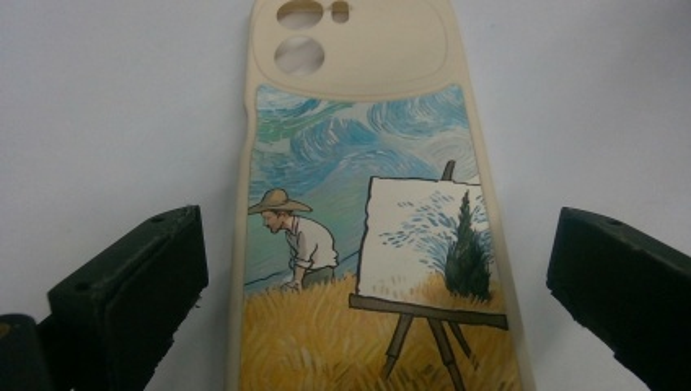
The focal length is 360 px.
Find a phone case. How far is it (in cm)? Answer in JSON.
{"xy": [375, 307], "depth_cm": 9.6}
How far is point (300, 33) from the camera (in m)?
0.134
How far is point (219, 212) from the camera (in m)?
0.118
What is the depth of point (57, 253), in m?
0.111
